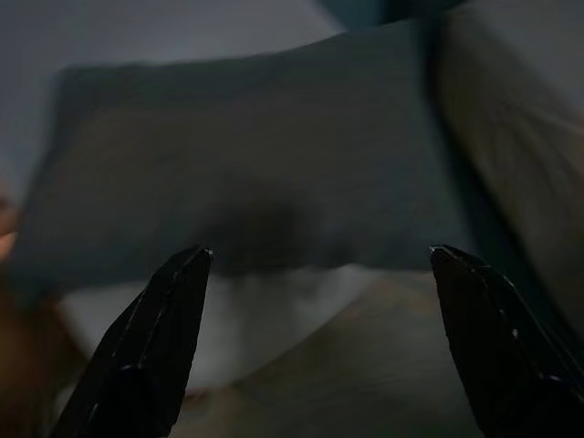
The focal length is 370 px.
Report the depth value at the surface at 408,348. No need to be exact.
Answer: 80 cm.
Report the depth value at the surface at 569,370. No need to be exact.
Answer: 6 cm.
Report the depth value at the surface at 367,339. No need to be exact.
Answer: 80 cm.
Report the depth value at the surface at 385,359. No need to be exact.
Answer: 80 cm.
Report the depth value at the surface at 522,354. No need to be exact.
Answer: 7 cm.
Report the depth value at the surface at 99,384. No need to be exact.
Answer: 6 cm.
